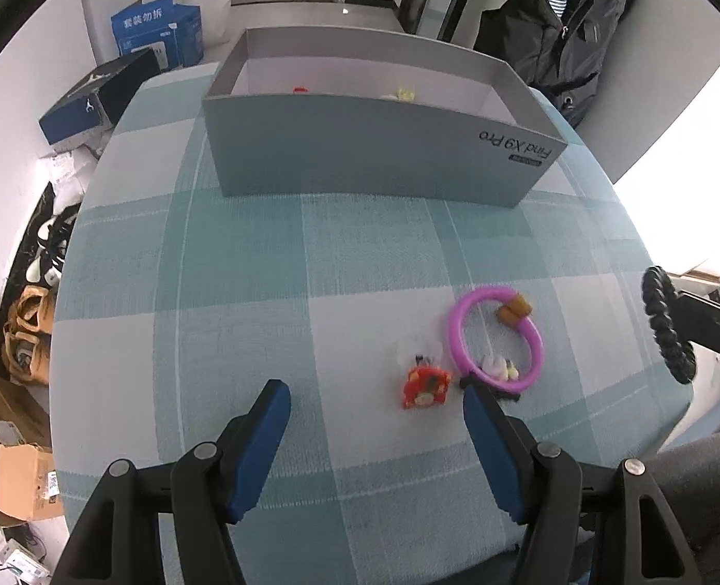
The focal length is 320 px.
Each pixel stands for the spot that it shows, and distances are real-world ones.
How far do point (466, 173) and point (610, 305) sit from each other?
136mm

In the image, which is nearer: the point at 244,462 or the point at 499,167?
the point at 244,462

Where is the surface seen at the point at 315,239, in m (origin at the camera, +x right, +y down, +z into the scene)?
(-0.022, -0.026, 0.154)

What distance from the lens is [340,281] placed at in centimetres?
14.7

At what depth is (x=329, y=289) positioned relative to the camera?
14.4 centimetres

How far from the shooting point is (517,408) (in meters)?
0.134

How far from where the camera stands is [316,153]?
0.457ft

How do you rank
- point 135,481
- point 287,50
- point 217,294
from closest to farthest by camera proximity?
point 135,481 < point 217,294 < point 287,50

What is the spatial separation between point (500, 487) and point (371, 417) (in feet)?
0.210

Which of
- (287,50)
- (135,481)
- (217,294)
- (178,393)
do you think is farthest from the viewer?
(287,50)

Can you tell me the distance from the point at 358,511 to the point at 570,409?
0.121 m

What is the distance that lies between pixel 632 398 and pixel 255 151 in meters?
0.263

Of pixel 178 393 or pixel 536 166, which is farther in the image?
pixel 536 166

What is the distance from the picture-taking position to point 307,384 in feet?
0.411

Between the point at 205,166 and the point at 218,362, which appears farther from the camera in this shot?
the point at 205,166

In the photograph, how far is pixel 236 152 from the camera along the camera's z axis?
131mm

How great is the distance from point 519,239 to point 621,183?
0.385 m

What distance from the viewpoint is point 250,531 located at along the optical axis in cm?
9.5

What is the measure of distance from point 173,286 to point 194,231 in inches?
1.22

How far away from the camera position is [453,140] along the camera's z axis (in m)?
0.135

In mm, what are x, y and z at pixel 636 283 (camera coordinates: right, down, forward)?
(220, -11, 183)

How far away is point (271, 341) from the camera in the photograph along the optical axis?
0.130m

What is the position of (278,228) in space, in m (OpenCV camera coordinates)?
(-0.041, -0.032, 0.153)
